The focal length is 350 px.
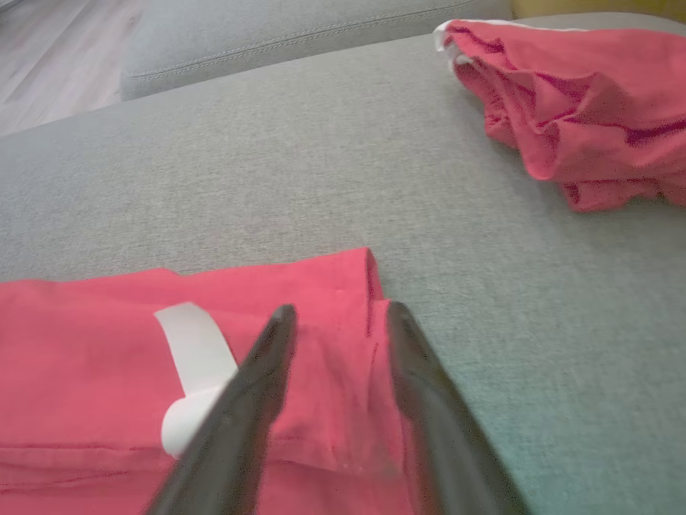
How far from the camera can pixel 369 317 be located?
0.493 feet

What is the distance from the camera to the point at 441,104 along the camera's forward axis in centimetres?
24.3

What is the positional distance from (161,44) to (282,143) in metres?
0.373

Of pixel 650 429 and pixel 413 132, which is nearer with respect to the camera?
pixel 650 429

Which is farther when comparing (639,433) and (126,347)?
(126,347)

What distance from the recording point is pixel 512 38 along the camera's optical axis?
0.177 metres

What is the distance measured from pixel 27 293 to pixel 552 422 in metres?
0.258

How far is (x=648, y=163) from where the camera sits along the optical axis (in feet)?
0.469

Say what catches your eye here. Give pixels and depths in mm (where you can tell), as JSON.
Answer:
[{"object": "red hem", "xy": [336, 314], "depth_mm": 156}, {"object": "white tag", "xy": [196, 357]}]

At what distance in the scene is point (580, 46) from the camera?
19.4 cm

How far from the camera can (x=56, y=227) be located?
0.732 feet

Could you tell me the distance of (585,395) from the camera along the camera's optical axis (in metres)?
0.133

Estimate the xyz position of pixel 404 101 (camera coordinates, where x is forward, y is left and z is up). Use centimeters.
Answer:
(25.1, -4.2, 10.6)

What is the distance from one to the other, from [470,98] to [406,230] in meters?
0.121

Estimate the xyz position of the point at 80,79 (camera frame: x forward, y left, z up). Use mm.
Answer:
(1348, 1007, 682)

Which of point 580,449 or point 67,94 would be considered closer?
point 580,449

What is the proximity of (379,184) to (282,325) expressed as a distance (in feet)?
0.423

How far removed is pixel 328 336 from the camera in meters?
0.142
